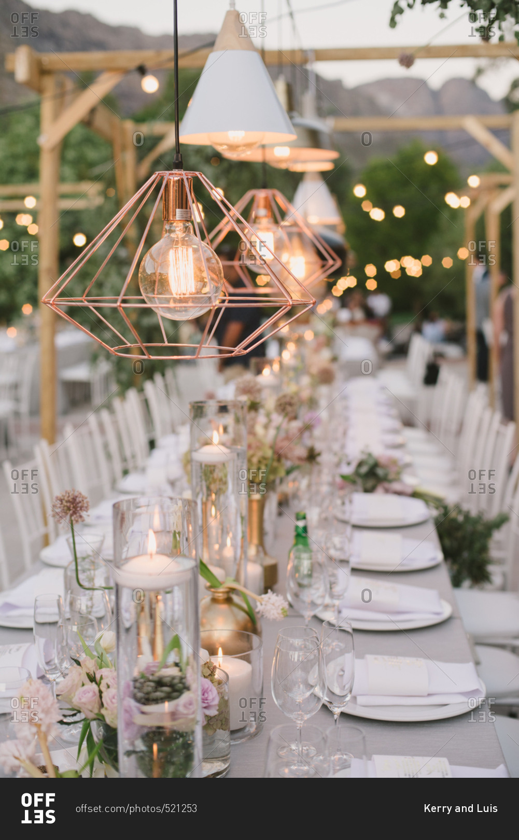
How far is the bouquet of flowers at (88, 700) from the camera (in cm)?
112.6
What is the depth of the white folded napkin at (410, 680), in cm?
149.8
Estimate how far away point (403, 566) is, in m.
2.209
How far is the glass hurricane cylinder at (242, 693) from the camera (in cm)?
136.7
